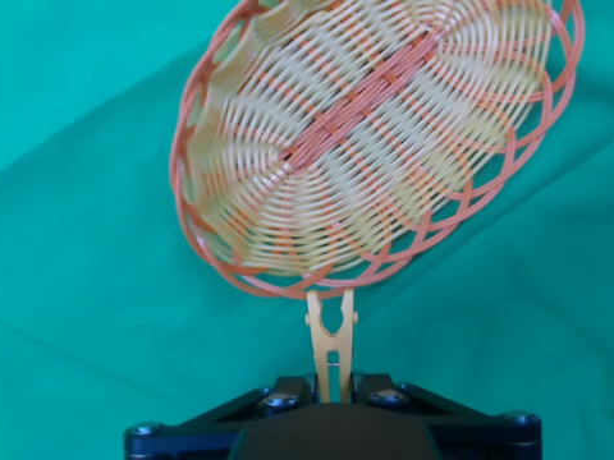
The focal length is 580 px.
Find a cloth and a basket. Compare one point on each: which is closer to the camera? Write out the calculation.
Cloth: at (59, 192), depth ≈ 26.6 cm
Basket: at (366, 128), depth ≈ 29.7 cm
Depths: 26.6 < 29.7
Closer: cloth
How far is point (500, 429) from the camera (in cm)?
12.2
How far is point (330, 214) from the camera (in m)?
0.299
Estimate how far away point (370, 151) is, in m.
0.301
